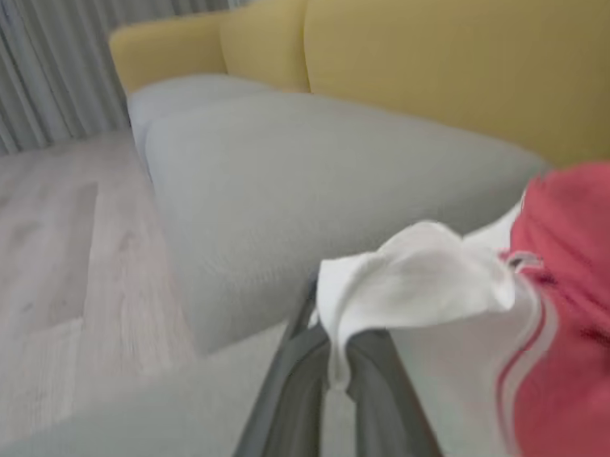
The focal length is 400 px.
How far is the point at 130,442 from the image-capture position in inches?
8.82

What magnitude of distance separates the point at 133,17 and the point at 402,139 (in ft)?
10.033

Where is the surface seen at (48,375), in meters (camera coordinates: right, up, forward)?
(-0.530, -0.305, 0.827)

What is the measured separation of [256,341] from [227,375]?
3.9 cm

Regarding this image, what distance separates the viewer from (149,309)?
3.209ft

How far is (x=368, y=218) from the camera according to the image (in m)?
0.477

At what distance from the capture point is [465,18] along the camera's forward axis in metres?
0.721

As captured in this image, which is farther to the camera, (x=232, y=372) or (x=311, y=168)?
(x=311, y=168)

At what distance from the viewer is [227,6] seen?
3210 millimetres

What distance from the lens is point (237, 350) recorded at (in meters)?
0.287

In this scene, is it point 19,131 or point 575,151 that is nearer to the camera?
point 575,151

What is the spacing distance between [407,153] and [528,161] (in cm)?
18.2

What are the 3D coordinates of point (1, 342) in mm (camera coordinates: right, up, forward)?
(-724, -274, 957)

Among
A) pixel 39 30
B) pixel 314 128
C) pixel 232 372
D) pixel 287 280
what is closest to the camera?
pixel 232 372

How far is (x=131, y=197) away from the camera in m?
1.735

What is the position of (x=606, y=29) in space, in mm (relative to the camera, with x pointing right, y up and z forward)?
(411, 274, 507)

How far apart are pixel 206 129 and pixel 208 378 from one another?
2.571 feet

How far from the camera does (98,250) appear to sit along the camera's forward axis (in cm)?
132.3

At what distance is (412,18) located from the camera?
2.821 ft

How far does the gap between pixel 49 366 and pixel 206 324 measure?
605 mm

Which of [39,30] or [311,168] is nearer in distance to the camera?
[311,168]

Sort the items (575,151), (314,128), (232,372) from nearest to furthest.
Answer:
1. (232,372)
2. (575,151)
3. (314,128)

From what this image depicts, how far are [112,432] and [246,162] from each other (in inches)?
19.39
